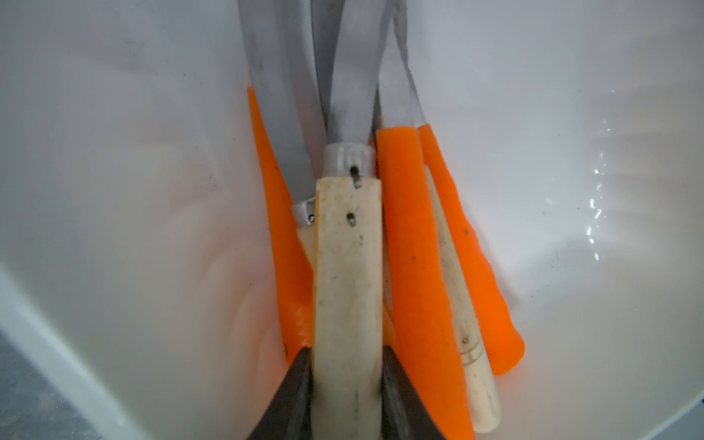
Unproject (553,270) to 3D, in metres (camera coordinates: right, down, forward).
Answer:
(0.146, 0.033, 0.172)

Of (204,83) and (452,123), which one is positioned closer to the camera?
(204,83)

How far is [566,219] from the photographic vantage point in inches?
6.40

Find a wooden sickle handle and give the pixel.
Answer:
(346, 266)

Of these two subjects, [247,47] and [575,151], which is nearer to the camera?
[247,47]

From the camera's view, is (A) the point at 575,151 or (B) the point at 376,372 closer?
(B) the point at 376,372

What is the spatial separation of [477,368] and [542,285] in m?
0.102

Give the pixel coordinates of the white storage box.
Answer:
(114, 190)

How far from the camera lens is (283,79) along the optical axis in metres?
0.085

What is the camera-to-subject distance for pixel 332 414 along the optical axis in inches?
2.80

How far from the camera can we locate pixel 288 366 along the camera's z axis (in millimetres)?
121

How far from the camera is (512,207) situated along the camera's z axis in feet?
0.492

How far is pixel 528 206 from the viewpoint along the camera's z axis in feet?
0.501

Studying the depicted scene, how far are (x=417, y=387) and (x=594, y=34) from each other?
18.5cm

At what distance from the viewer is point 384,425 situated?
76 millimetres

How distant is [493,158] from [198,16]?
0.148 m

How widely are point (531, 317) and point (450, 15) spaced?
0.181m

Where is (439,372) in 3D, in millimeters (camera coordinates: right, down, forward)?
(31, 47, 80)

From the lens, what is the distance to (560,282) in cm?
17.3
